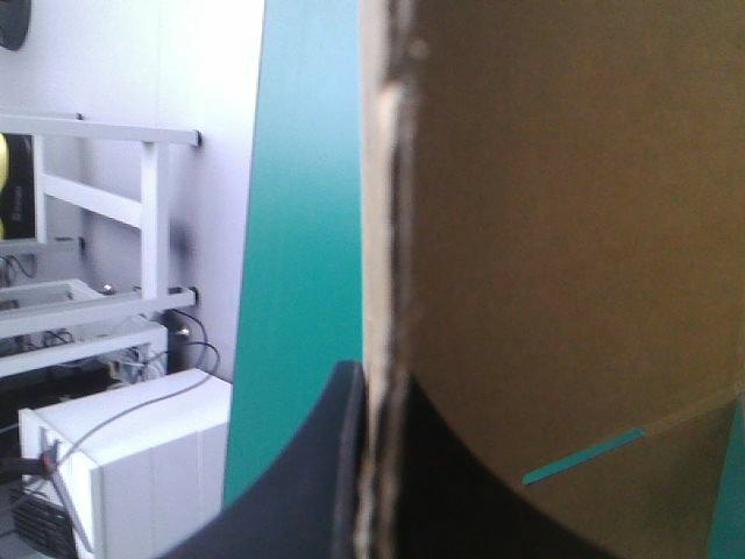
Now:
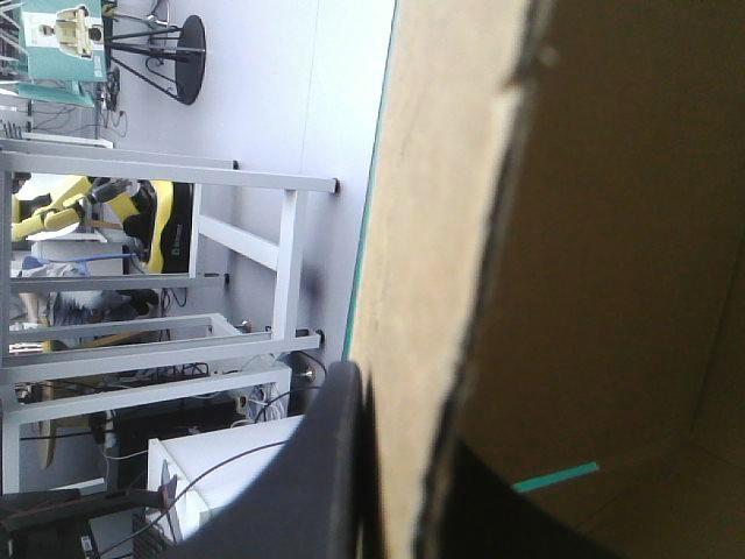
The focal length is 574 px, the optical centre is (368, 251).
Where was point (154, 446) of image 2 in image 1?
[26, 416]
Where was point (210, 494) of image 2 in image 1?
[97, 452]
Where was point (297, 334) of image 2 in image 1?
[169, 292]
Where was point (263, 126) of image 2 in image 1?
[109, 75]
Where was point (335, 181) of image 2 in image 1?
[197, 133]
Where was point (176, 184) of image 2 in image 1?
[9, 136]
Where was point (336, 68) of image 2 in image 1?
[188, 13]
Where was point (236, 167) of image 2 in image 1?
[81, 118]
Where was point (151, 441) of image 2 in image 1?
[23, 412]
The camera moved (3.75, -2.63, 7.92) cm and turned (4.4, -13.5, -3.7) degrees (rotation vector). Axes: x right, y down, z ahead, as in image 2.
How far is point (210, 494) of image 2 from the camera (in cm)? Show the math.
In image 1: (97, 452)
Lens distortion: small
Without the rotation = (97, 452) rotated by (-4.4, 13.5, 3.7) degrees = (231, 472)
Parallax in y = 472 − 494 = -22 px
Pixels from centre = 472 − 251 = 221 px
Depth = (focal length × move down − pixels from centre × move ahead) ÷ parallax = (574 × (-2.63) − 221 × 7.92) ÷ (-22) = (-1509.62 − 1750.32) ÷ (-22) = -3259.94 ÷ (-22) = 148.2 cm
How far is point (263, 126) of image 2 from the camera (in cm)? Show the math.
In image 1: (109, 75)
Lens distortion: small
Without the rotation = (109, 75) rotated by (-4.4, 13.5, 3.7) degrees = (271, 122)
Parallax in x = 271 − 263 = 8 px, too small to triangulate
Depth ≈ 267.9 cm
